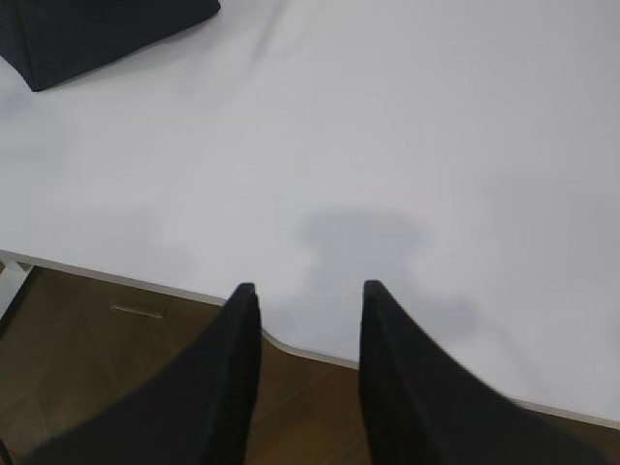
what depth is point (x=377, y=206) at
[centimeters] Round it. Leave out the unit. 42
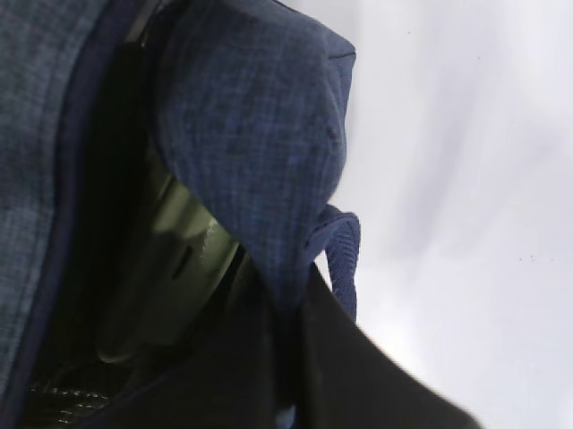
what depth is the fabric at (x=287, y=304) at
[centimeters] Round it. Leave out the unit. 10
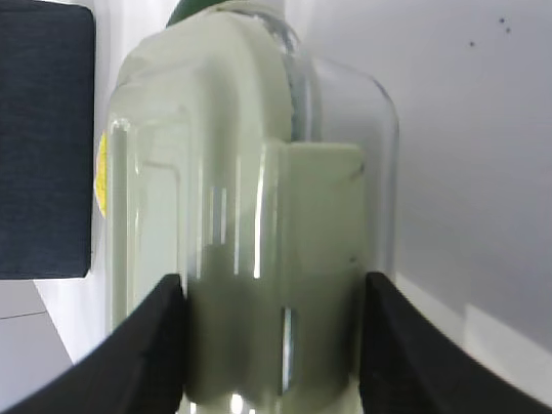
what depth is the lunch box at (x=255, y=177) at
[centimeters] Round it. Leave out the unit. 10
